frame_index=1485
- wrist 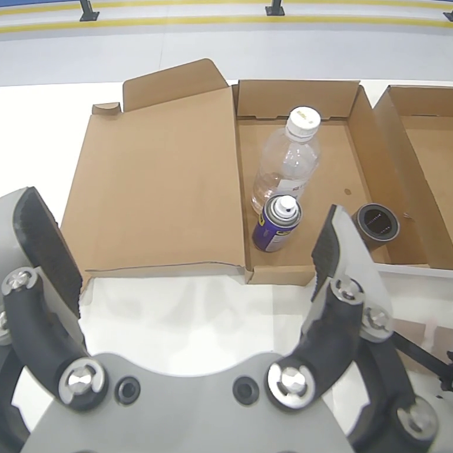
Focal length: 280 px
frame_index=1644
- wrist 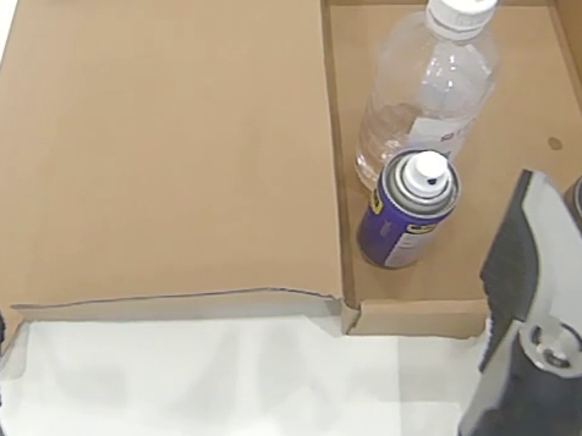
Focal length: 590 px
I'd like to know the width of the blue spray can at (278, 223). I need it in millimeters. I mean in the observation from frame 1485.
~40 millimetres

